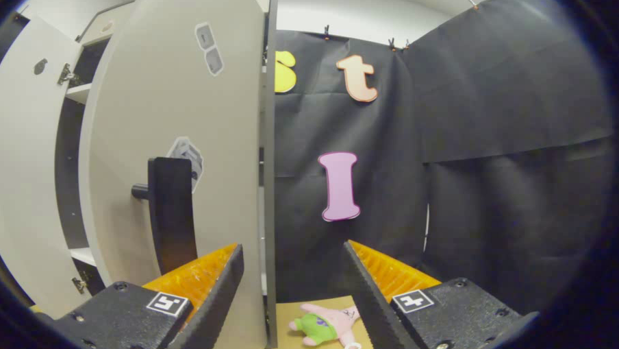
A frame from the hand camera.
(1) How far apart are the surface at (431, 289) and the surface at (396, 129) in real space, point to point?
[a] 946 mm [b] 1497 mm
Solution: [a] 946 mm
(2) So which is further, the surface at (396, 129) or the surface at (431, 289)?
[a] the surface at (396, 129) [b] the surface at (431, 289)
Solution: [a] the surface at (396, 129)
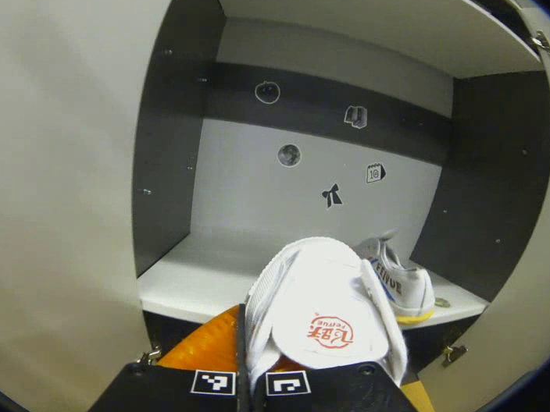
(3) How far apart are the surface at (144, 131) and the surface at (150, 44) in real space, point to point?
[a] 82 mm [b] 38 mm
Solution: [a] 82 mm
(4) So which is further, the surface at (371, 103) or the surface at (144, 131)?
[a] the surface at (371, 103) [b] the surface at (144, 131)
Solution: [a] the surface at (371, 103)
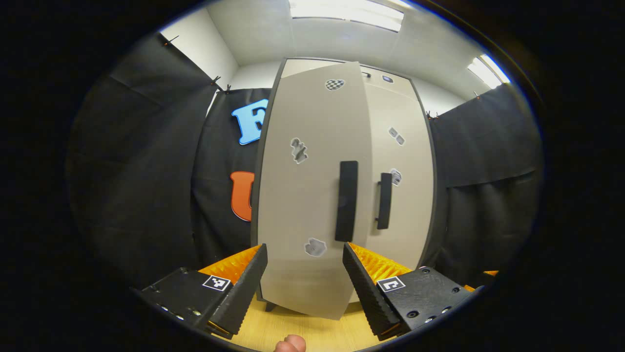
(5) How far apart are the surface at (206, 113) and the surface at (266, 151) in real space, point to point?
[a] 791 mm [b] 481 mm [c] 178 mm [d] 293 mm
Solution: [a] 791 mm
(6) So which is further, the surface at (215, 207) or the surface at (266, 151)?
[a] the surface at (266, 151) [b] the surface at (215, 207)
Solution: [b] the surface at (215, 207)
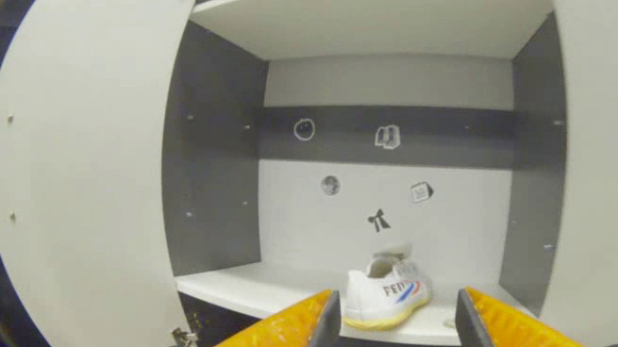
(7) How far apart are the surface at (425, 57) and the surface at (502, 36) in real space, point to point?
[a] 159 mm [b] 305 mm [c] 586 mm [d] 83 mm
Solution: [a] 159 mm
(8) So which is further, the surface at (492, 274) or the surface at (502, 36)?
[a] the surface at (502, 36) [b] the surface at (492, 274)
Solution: [b] the surface at (492, 274)
